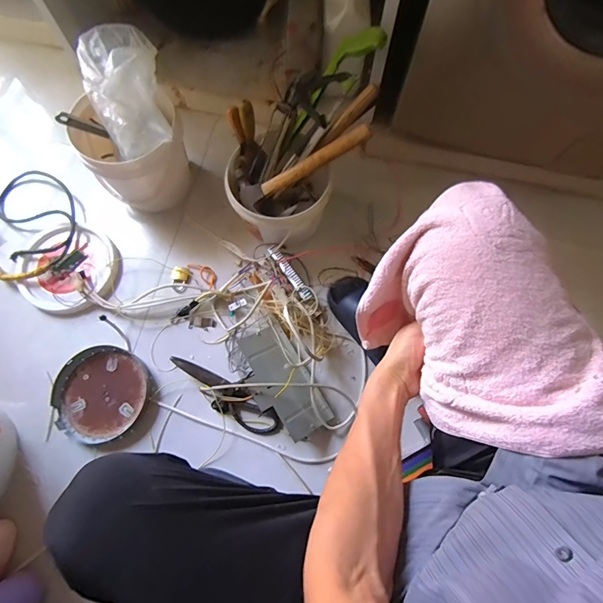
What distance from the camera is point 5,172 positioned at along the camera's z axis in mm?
1733

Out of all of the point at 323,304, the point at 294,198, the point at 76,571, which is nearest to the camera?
the point at 76,571

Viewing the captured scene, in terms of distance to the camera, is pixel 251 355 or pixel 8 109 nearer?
pixel 251 355

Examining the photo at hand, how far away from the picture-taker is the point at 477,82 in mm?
737

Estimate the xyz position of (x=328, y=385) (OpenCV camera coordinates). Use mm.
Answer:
(58, 182, 822)

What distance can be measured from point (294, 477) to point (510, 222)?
2.068 feet

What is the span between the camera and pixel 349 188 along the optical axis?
3.035 feet

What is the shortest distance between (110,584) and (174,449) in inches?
17.87

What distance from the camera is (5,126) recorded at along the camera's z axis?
1.681m

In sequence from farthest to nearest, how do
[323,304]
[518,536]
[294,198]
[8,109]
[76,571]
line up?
[8,109] > [294,198] > [323,304] > [76,571] > [518,536]

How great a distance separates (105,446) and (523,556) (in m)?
0.774

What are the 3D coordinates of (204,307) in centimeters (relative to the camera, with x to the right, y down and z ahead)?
(-22.3, 1.5, 87.5)

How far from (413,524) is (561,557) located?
149 millimetres

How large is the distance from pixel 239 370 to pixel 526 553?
626 mm

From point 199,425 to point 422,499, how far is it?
528 millimetres

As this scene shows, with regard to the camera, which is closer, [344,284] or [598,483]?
[598,483]

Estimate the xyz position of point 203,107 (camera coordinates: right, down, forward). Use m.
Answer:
(-0.264, -0.524, 1.030)

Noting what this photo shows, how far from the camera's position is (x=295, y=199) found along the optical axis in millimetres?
963

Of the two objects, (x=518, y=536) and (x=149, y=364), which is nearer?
(x=518, y=536)

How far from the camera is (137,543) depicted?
34.2 cm

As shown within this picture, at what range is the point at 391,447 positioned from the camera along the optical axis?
0.424 metres

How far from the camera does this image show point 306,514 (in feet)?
1.337

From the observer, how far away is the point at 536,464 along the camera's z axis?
0.369 m
